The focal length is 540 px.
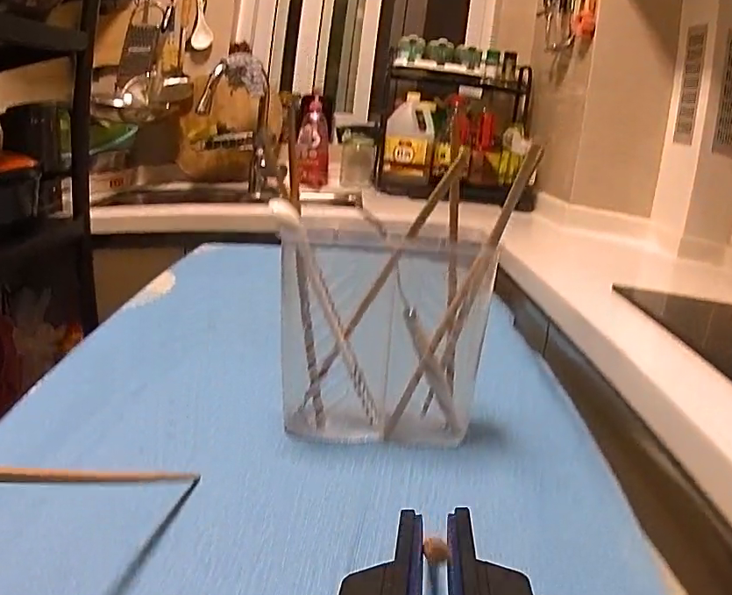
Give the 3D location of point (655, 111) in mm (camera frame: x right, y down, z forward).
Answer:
(652, -467, 1085)

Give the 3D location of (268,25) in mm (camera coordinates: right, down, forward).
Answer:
(-331, -888, 1574)

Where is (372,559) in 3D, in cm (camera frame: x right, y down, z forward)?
(0.1, 14.6, 27.8)

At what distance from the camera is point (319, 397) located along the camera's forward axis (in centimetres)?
39.8

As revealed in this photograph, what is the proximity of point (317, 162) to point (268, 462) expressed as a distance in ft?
4.09

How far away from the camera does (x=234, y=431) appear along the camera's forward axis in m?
0.40

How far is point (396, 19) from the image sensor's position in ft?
5.10

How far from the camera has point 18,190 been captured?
0.81 meters

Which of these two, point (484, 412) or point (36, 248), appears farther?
point (36, 248)

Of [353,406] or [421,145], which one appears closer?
[353,406]

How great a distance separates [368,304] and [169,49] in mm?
1456

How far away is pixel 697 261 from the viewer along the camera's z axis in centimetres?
105.0

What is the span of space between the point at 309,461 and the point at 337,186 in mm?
1253

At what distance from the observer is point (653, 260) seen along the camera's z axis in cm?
95.8

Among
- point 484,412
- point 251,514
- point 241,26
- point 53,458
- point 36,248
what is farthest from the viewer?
point 241,26

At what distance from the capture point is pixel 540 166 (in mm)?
1348

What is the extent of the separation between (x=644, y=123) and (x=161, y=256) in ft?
3.62

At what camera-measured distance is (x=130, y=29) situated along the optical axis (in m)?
1.42

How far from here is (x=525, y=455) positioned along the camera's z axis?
0.39 m

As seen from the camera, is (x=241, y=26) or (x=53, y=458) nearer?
(x=53, y=458)

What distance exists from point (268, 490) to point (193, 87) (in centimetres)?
140.9

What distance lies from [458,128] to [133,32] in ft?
3.41

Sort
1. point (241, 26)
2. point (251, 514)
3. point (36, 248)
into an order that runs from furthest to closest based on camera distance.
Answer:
point (241, 26) > point (36, 248) > point (251, 514)
